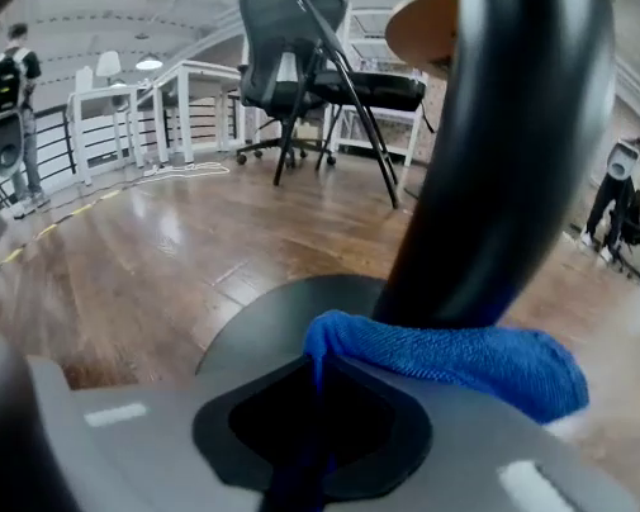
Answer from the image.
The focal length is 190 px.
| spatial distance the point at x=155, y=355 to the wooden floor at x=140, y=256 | 23.1 centimeters |
